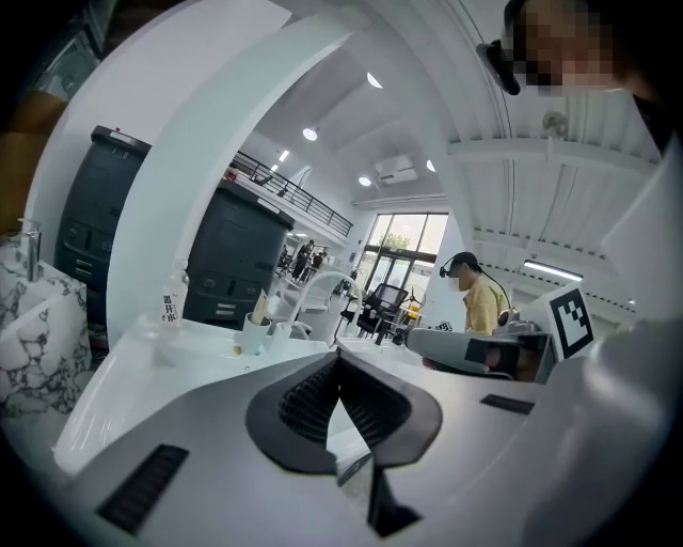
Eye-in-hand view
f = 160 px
Would the point at (259,344) be more than 1 m from the camera in this shot?
Answer:
No.
Tell me how far it is between the cup @ (255,337) and the point at (259,344).
Answer:
Approximately 0.038 m.
Which is farther out, the point at (322,223) or the cup @ (255,337)?
Answer:
The point at (322,223).
From the camera, how far is the point at (438,144)?
Answer:
Approximately 1.194 m.
what is distance of the point at (328,166) to the camera
Answer:
Approximately 5.638 m.
Calculate the distance from the point at (361,192) to the point at (232,299).
Answer:
Approximately 7.312 m.
